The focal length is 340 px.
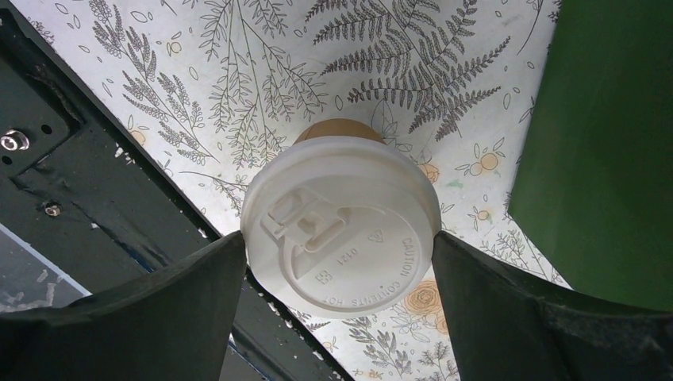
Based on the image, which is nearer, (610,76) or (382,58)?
(610,76)

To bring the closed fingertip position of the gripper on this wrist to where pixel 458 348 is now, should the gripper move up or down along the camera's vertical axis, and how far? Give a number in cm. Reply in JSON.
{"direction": "down", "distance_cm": 3.4}

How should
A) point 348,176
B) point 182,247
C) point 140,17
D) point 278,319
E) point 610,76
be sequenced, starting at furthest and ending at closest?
point 278,319
point 182,247
point 140,17
point 610,76
point 348,176

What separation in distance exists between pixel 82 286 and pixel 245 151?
0.191 metres

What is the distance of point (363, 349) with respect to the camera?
0.324m

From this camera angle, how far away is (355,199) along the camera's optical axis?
130 mm

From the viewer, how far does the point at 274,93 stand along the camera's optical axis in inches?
8.37

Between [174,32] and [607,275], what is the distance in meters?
0.258

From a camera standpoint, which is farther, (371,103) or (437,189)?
(437,189)

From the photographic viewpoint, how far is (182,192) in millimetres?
247

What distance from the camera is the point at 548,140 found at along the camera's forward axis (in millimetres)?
202

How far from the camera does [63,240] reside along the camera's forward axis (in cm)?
26.0

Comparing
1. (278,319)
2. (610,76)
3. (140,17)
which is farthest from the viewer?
(278,319)

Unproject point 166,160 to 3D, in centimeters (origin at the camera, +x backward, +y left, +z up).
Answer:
(-23.3, 11.8, 2.3)

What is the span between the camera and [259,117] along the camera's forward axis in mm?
219

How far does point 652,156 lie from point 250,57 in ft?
0.659

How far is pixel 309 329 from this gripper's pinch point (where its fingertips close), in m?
0.193

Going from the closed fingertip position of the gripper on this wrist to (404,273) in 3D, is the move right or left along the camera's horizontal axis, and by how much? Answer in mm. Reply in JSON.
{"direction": "right", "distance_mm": 29}

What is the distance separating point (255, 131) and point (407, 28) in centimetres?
11.2

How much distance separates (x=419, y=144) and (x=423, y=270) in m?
0.105

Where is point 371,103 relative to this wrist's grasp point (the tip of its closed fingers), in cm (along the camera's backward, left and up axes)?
(-6.6, -2.1, 7.5)

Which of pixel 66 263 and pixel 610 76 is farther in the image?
pixel 66 263

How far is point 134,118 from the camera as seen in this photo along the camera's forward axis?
21.9 cm

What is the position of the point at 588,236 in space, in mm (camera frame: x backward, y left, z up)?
(-170, -124, -21)

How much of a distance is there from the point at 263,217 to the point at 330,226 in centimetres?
2.7

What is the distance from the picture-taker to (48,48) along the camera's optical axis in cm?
20.0

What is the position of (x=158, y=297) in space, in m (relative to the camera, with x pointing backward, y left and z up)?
(-0.079, 0.042, -0.024)
